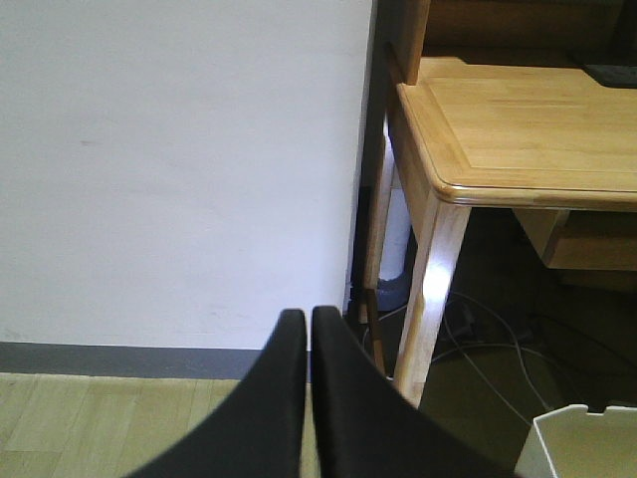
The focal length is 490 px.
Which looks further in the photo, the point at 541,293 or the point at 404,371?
the point at 541,293

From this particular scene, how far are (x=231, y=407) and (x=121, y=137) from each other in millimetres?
823

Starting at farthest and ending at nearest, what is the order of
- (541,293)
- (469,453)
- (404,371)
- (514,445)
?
1. (541,293)
2. (514,445)
3. (404,371)
4. (469,453)

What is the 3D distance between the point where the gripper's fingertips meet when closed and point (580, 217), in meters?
0.555

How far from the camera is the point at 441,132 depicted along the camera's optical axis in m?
0.630

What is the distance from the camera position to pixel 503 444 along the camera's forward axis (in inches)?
43.27

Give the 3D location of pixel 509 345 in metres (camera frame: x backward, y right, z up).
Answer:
(-1.337, 0.541, -0.343)

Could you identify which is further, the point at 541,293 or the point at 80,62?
the point at 541,293

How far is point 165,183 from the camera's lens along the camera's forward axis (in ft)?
2.871

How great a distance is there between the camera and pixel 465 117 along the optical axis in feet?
2.200

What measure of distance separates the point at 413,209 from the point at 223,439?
62.8cm

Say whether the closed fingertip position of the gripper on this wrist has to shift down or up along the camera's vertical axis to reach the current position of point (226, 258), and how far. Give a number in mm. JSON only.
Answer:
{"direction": "down", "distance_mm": 51}

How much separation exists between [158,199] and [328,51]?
15.87 inches

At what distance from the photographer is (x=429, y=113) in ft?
2.239

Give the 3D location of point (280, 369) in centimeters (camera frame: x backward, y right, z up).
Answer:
(-8.7, -0.5, -2.7)

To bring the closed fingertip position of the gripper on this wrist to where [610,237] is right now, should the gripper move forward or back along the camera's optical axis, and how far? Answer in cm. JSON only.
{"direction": "forward", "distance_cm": 44.8}

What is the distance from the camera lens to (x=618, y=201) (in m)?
0.523

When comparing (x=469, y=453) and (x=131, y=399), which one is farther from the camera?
(x=131, y=399)

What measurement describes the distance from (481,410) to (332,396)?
1.240 metres

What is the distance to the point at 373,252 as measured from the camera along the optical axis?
1.237 meters

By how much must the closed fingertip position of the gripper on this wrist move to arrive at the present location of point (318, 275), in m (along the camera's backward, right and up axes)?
(-0.880, 0.020, -0.087)

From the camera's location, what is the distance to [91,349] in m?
1.130

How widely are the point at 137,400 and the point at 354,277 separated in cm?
60.1

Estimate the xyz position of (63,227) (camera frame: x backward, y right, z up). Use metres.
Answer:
(-0.936, -0.462, -0.018)

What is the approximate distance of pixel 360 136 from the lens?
81.5cm

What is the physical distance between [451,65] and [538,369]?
84.9 centimetres

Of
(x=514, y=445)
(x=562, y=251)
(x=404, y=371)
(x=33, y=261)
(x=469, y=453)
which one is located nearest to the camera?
(x=469, y=453)
